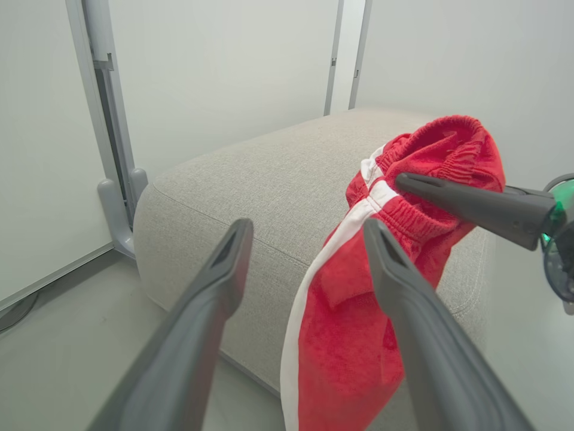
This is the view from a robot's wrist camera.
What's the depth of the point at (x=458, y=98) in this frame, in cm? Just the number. 108.3
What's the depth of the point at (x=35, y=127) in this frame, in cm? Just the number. 54.1
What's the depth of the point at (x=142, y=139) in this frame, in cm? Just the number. 72.4
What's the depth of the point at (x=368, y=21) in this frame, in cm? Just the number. 120.1
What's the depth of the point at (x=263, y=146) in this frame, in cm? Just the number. 57.7
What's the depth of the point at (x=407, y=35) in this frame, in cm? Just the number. 111.7
